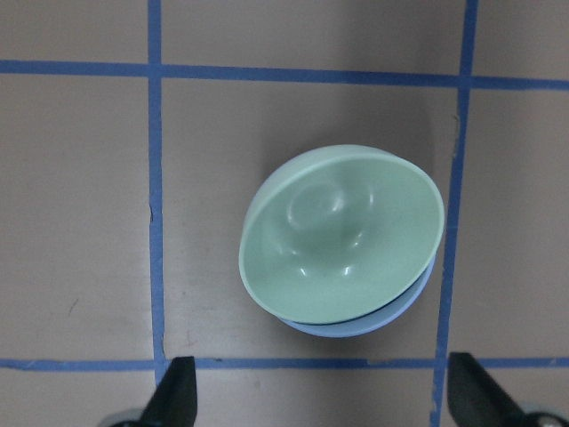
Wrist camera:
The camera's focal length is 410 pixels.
| the green bowl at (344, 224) lateral side vs the fingertips | right |
| TCP to the green bowl along tool axis | 17.1 cm |
| Up/down (gripper camera) from the gripper's centerline to the green bowl | up |
